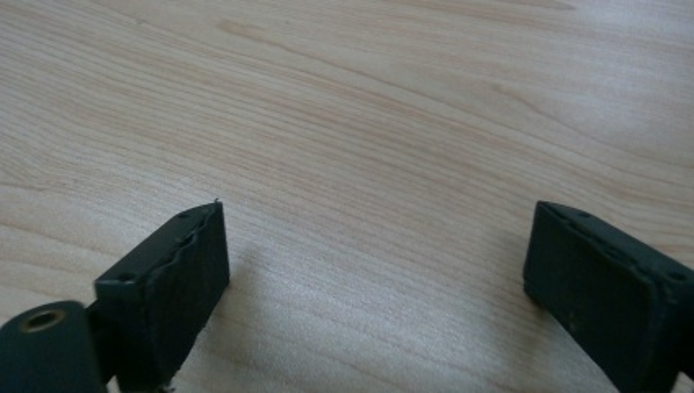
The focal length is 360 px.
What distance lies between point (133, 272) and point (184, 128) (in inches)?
3.23

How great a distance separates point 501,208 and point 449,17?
0.092m

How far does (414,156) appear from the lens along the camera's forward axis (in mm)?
121

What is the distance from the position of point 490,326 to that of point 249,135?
0.097 meters

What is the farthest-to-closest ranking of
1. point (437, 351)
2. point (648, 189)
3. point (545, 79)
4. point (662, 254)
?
point (545, 79) → point (648, 189) → point (437, 351) → point (662, 254)

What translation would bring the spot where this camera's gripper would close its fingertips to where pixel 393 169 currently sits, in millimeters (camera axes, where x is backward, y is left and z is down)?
(-6, -7, -15)

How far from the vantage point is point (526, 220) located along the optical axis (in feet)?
0.359

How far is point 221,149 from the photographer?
4.85 inches

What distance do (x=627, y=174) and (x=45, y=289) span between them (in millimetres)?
183

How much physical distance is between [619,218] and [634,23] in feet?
0.320

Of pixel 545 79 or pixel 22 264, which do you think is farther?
pixel 545 79

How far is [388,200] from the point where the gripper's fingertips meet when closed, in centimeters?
0.7

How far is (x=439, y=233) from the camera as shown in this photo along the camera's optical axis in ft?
0.354

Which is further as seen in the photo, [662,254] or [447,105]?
[447,105]

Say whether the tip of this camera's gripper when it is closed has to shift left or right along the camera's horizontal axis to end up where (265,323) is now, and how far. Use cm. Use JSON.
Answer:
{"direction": "left", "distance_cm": 3.1}

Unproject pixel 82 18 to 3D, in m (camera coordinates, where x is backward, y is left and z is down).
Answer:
(-0.157, 0.117, -0.079)

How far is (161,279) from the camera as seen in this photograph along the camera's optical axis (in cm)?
6.0

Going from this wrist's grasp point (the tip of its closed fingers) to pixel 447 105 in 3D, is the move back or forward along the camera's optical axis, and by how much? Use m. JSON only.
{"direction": "forward", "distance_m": 0.018}

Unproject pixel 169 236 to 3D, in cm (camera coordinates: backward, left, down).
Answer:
(-7.0, 3.5, 0.8)

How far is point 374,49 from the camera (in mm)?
145

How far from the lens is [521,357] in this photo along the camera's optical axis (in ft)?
0.301

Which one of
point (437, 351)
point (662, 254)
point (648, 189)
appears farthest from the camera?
point (648, 189)

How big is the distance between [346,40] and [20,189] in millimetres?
128

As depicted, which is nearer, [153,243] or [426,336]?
[153,243]

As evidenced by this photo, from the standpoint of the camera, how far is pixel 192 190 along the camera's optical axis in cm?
11.6

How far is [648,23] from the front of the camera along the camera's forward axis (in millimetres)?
150

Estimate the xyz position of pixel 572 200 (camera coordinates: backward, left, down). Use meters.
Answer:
(-0.112, -0.072, 0.001)
